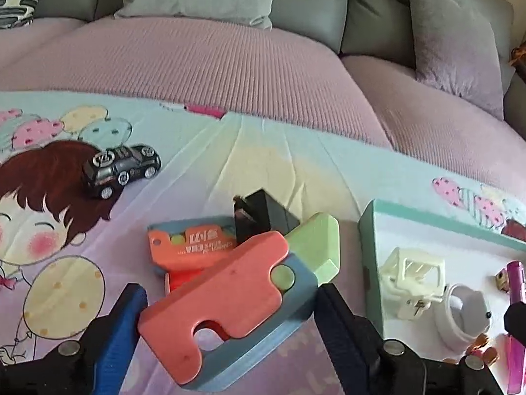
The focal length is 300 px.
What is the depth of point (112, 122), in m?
0.311
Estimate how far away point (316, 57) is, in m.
0.590
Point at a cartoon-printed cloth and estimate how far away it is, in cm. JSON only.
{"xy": [179, 178], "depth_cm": 26.7}
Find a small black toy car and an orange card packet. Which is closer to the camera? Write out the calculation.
Small black toy car: at (124, 167), depth ≈ 23.9 cm
Orange card packet: at (190, 241), depth ≈ 20.5 cm
Compare the depths: 20.5 < 23.9
Answer: orange card packet
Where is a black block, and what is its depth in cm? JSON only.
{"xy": [263, 211], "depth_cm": 19.3}
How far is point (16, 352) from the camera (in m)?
0.148
